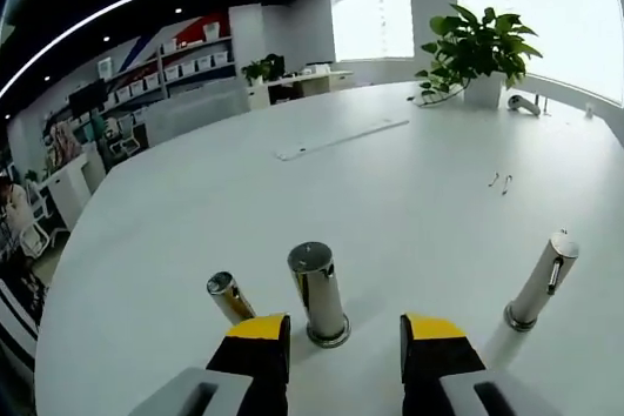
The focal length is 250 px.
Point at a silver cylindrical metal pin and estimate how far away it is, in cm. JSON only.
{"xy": [309, 261], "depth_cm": 10.2}
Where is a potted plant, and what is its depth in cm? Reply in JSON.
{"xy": [474, 51], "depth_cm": 56.0}
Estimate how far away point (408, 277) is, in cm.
16.7
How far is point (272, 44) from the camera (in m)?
4.204
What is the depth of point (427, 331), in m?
0.088
